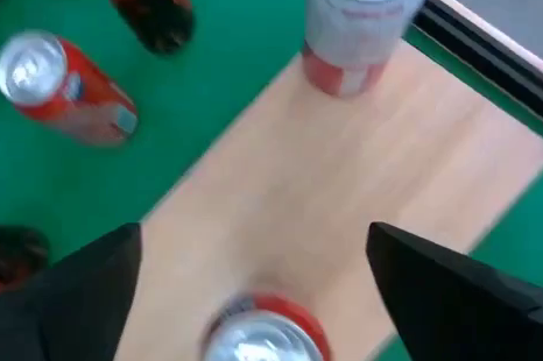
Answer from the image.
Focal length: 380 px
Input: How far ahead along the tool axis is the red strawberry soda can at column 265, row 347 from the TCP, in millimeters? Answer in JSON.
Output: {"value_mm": 64}
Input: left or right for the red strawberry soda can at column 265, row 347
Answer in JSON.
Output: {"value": "right"}
